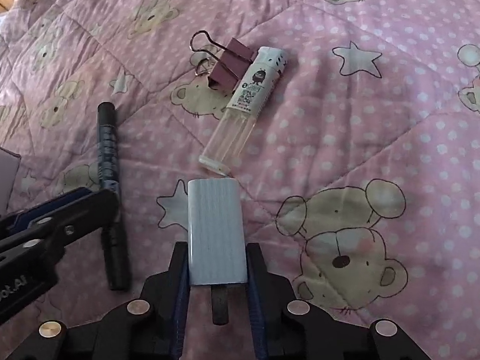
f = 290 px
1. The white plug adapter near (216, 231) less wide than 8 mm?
No.
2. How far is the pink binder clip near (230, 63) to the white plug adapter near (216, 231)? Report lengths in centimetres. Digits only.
10.6
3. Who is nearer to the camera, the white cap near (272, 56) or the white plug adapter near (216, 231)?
white plug adapter
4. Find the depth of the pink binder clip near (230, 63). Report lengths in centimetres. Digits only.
16.6
